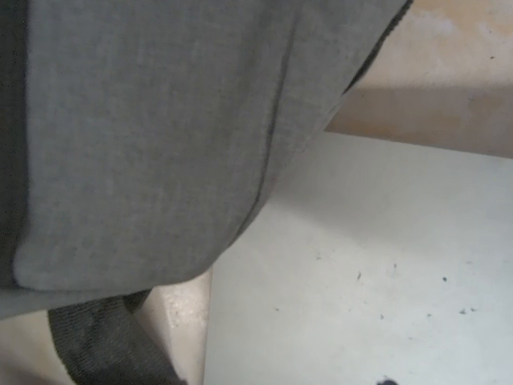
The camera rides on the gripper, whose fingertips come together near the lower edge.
Input: What is the grey laptop bag seen at (136, 74)'s position relative to the fingertips, in the tool frame? Answer in inches.
Output: 1.2 inches to the left, 2.8 inches up, 1.0 inches forward
